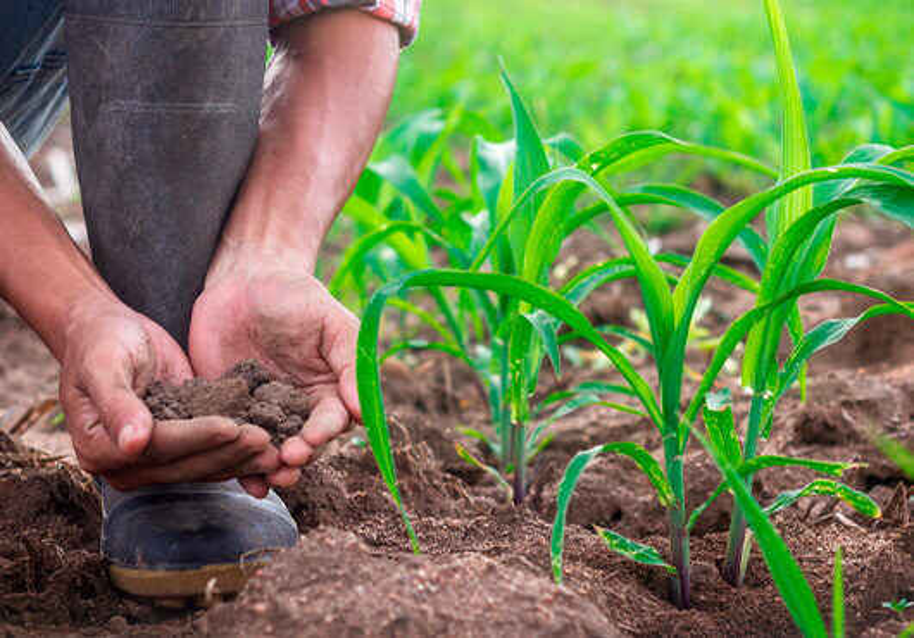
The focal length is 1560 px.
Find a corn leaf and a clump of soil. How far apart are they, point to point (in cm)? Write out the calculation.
Corn leaf: pixel (463, 281), depth ≈ 107.8 cm
Clump of soil: pixel (235, 400), depth ≈ 117.5 cm
Difference in the image plane ≈ 19.2 cm
Depth difference = 117.5 − 107.8 = 9.7 cm
Straight-line distance = √(difference in the image plane² + depth difference²) = √(19.2² + 9.7²) = 21.5 cm
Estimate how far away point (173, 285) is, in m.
1.335
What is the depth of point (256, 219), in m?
1.357
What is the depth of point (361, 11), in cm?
144.6
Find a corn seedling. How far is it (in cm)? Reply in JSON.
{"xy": [507, 247], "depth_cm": 139.7}
